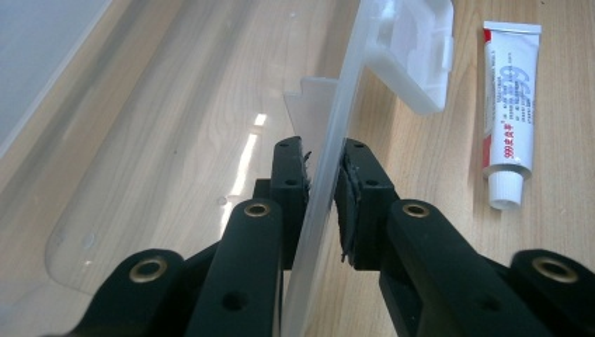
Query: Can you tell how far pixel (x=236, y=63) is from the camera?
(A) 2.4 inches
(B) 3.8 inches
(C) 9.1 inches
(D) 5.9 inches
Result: C
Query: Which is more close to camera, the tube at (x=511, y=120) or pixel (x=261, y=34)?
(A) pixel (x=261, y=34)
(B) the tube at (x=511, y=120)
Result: B
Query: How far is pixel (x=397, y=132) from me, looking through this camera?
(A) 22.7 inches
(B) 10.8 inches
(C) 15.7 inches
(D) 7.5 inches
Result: D
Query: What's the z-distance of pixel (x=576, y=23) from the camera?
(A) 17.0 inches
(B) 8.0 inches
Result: B
